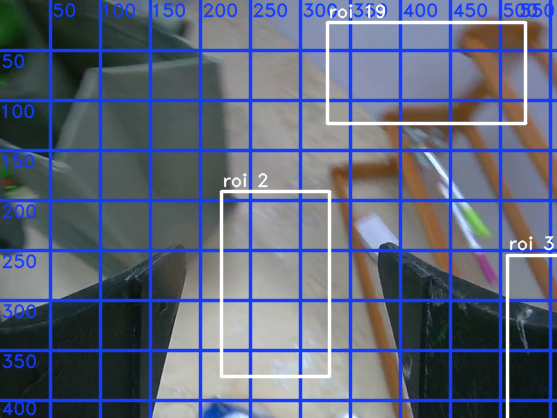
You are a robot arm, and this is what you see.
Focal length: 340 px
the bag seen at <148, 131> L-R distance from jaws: 13.4 cm to the left.
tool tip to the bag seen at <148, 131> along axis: 19.5 cm.
